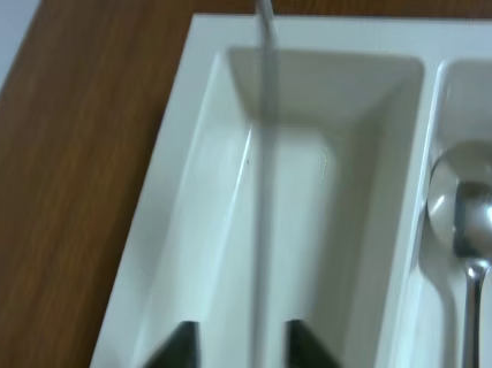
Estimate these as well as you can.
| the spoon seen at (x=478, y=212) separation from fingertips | 144 millimeters |
